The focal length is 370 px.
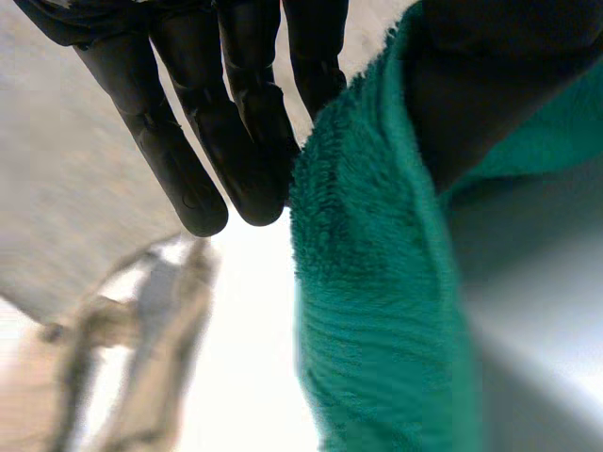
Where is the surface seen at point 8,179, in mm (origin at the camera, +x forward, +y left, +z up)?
(575, 462, 78)

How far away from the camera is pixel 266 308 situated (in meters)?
0.323

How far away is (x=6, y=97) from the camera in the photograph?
0.550 metres

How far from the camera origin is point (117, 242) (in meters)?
0.648

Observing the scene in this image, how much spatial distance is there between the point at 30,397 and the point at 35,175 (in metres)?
0.423

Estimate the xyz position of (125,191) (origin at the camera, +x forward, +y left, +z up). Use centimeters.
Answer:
(63.3, 30.4, 6.5)

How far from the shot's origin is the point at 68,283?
0.638 metres

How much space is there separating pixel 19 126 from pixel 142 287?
413mm

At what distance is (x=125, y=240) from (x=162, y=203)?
9.1 cm

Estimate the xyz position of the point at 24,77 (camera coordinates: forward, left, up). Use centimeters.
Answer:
(55.1, 41.8, 22.8)

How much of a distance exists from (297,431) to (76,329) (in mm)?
227

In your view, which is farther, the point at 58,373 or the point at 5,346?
the point at 5,346

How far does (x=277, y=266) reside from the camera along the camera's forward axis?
1.220 feet

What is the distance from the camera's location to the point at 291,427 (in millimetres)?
211

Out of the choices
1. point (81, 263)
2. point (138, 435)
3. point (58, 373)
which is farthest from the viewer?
point (81, 263)

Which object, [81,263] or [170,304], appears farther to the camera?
[81,263]

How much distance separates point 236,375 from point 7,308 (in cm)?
53.2

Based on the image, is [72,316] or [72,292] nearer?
[72,316]

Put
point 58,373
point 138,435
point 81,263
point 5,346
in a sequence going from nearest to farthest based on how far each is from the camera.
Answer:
point 138,435, point 58,373, point 5,346, point 81,263

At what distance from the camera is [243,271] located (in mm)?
401

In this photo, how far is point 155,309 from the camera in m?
0.333

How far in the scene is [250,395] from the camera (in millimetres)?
250

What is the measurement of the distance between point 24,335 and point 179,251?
1.246 feet
